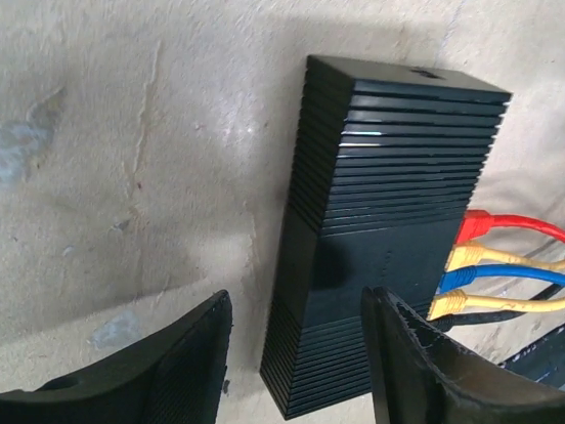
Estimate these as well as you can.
Okay, the spot at pixel (443,364) versus the spot at pixel (174,199): which one's closer to the camera? -> the spot at pixel (443,364)
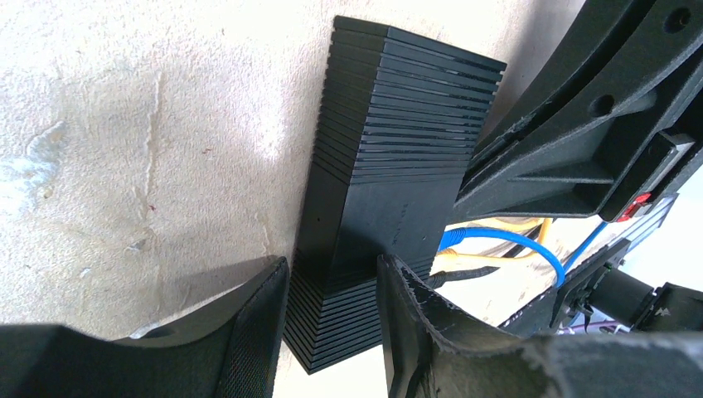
Okay, the spot at pixel (469,344) versus the spot at pixel (316,57): which one's closer to the camera? -> the spot at pixel (469,344)
